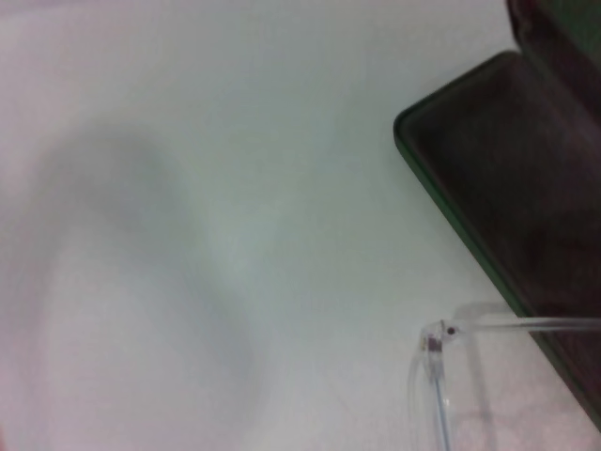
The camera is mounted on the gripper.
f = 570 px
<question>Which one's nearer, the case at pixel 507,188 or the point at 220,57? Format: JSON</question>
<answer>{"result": "case at pixel 507,188"}</answer>
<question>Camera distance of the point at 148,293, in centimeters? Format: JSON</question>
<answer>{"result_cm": 26.8}</answer>
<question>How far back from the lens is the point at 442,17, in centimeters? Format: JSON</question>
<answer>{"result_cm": 27.9}</answer>
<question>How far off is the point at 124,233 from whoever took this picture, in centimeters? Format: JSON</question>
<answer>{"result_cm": 28.0}</answer>
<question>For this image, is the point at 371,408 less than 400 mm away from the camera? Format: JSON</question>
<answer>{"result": true}</answer>
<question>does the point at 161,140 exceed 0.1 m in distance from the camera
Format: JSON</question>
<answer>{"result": true}</answer>
